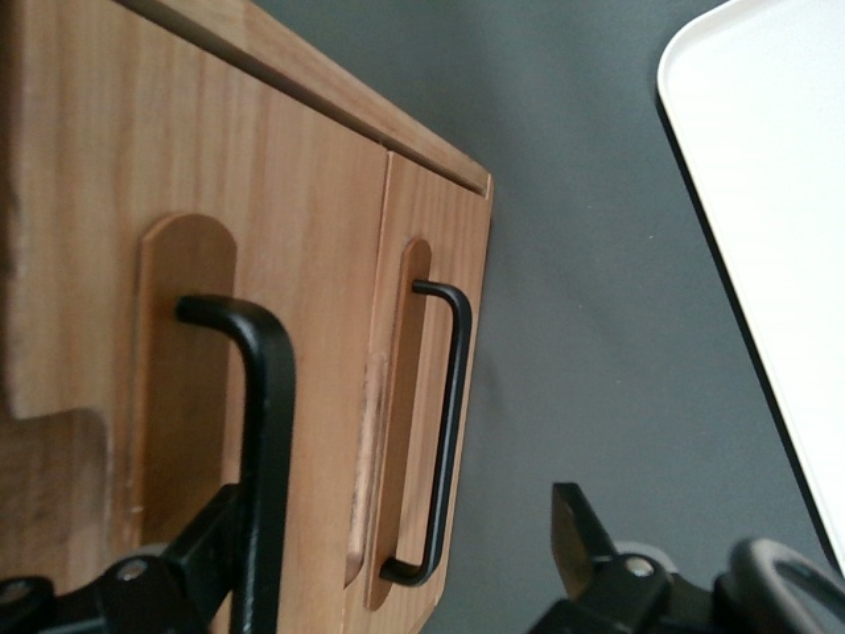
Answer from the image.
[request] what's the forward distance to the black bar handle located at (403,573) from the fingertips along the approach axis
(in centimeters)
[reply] About 11.7 centimeters.
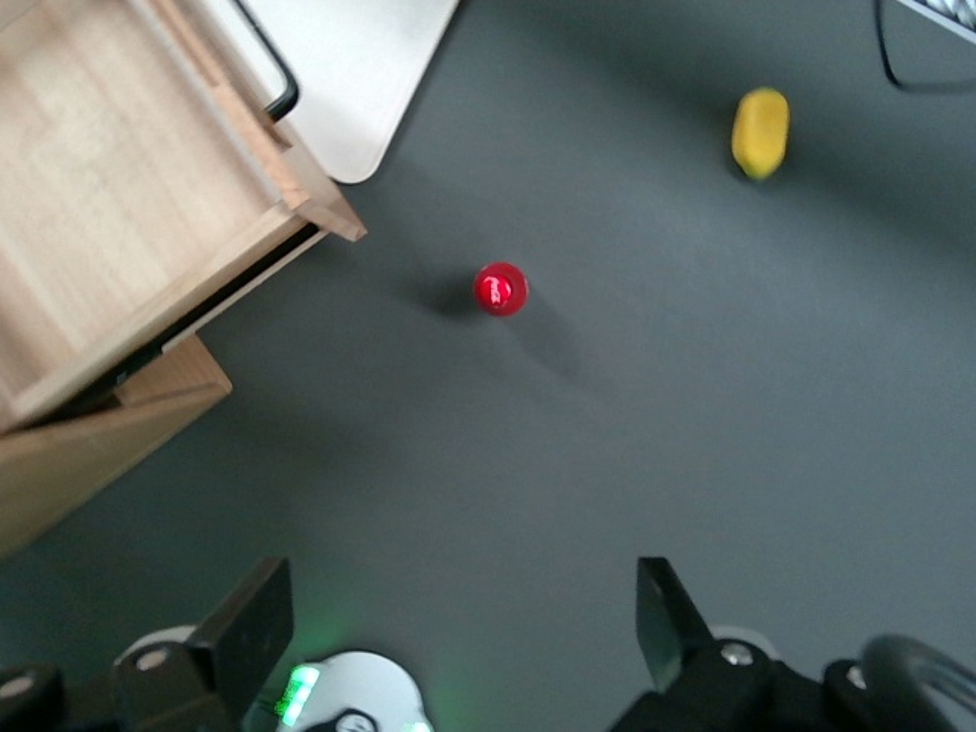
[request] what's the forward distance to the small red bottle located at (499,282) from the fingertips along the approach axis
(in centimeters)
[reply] About 34.9 centimeters.
